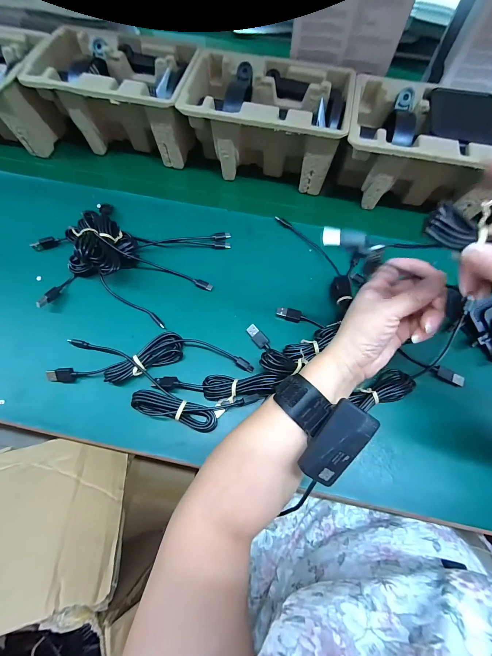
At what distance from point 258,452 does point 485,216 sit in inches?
9.45

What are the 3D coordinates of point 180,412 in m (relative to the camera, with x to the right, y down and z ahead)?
(-0.069, 0.089, 0.300)

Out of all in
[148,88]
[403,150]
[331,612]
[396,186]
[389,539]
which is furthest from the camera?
[396,186]

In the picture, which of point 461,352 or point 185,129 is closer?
point 461,352

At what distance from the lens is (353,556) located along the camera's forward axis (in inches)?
11.84

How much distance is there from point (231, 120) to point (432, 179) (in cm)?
29.4

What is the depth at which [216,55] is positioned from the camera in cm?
41.6

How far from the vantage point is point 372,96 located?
1.325 ft

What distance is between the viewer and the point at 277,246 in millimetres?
406

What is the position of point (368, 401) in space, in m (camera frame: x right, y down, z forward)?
(0.137, 0.083, 0.319)

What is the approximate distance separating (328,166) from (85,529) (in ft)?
1.732

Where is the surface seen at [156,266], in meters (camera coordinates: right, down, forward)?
(-0.117, -0.081, 0.372)

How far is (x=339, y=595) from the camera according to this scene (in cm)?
20.5

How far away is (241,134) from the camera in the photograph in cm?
38.5

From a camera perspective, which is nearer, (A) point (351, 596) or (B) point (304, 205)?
(A) point (351, 596)

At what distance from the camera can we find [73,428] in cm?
31.0

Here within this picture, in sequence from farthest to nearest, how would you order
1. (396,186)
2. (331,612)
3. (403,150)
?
(396,186) > (403,150) > (331,612)

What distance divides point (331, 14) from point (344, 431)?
0.526 m

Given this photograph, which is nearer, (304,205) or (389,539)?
(389,539)

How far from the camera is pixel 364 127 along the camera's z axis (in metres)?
0.431

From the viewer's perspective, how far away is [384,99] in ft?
1.309

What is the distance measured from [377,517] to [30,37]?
84.3 cm

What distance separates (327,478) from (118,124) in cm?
56.2
